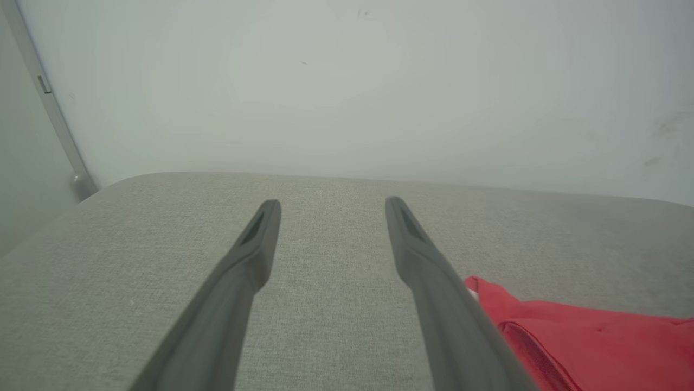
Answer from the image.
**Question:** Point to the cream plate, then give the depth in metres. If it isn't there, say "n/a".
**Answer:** n/a

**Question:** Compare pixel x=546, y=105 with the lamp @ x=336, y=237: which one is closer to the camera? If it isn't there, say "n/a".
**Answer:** n/a

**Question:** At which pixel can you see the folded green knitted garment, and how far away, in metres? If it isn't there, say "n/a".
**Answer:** n/a

**Question:** What's the depth of the garment @ x=585, y=342 in this frame (metres)? Number only. If it isn't there, say "n/a".
**Answer:** 0.178

